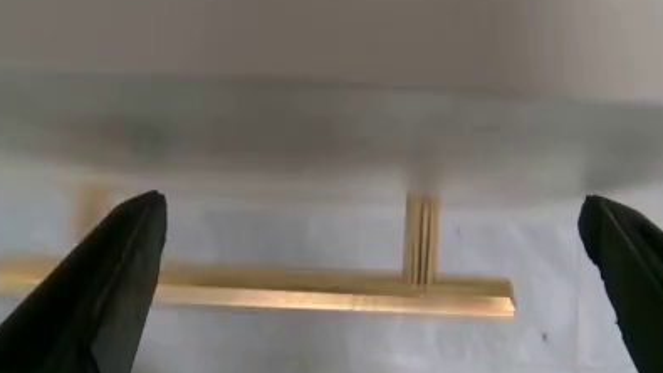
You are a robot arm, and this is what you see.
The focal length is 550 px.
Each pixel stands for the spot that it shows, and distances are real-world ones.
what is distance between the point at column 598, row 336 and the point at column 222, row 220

0.425 meters

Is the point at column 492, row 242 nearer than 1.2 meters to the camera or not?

yes

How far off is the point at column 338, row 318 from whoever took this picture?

0.575 meters

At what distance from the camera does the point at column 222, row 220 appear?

0.584 meters

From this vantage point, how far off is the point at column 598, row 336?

0.584 meters

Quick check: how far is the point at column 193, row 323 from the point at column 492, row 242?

0.329 meters

